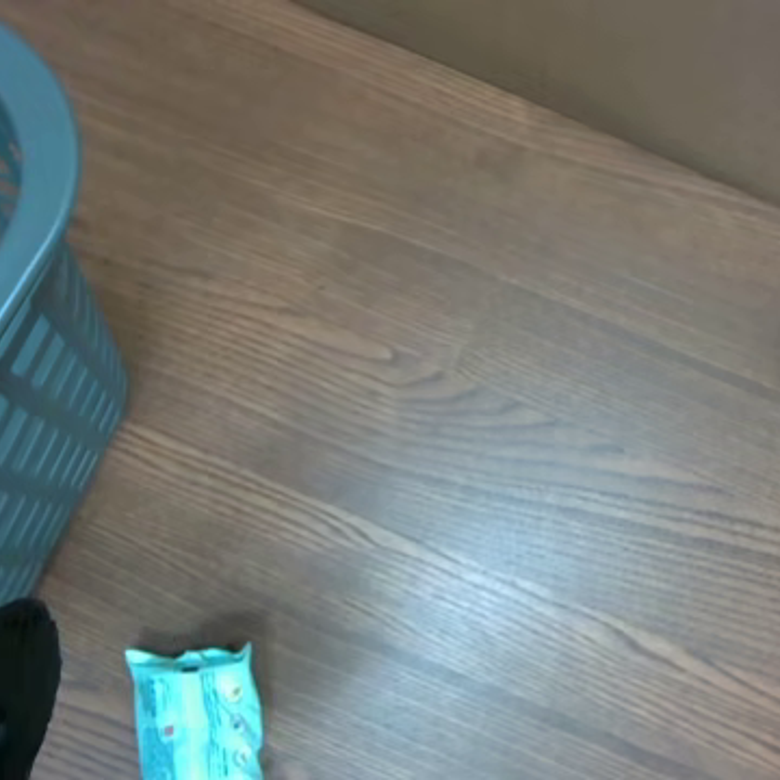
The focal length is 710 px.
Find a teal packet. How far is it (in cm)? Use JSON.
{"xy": [196, 690], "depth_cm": 41.1}
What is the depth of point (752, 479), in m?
0.53
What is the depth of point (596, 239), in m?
0.57
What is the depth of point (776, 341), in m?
0.57
